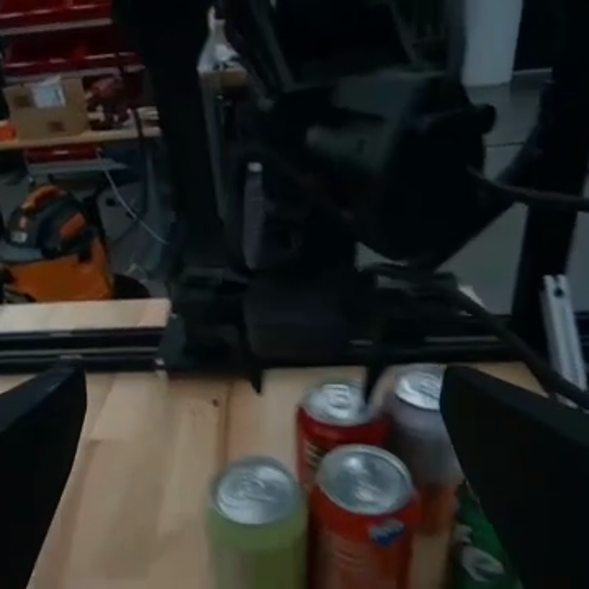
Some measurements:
Would you say my fingertips are to the right of the red cola can at pixel x=339, y=422?

no

Looking through the camera, how would the red cola can at pixel x=339, y=422 have to move, left/right, up/down and forward/back, to end up at the green can at pixel x=476, y=558?

right 66 millimetres, down 64 millimetres, back 60 millimetres

